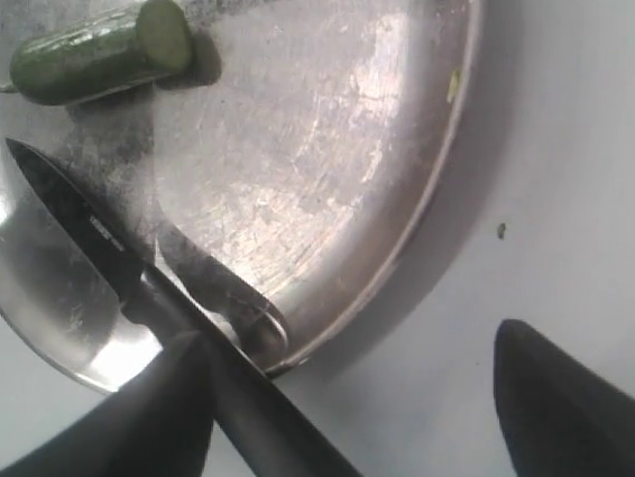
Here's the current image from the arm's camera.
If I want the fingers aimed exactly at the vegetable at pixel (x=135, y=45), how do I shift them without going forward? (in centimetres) 7.0 left and 7.1 up
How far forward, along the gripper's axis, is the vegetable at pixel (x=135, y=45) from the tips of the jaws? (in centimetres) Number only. 10.2
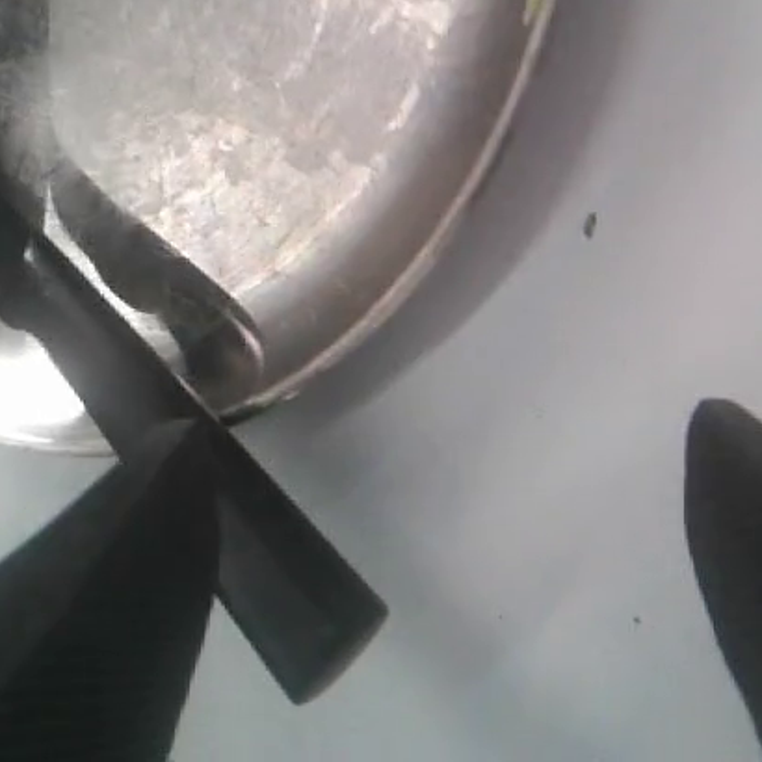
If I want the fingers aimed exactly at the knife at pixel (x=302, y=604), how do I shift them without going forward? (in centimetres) 2.2 left and 3.5 down
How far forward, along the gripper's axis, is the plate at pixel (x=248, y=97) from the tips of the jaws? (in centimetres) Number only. 9.6
